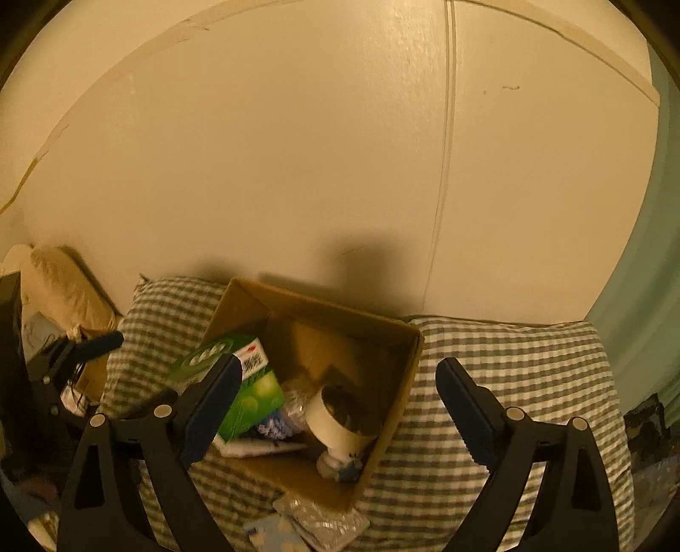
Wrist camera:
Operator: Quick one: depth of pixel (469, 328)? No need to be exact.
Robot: 33 cm from the camera.
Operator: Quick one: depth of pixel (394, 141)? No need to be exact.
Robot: 23 cm from the camera.
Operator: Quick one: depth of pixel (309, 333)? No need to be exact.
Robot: 35 cm from the camera.
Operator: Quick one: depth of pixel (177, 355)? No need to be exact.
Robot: 33 cm from the camera.
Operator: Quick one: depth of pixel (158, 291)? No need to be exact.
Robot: 37 cm from the camera.
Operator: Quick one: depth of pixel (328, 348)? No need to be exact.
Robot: 34 cm from the camera.
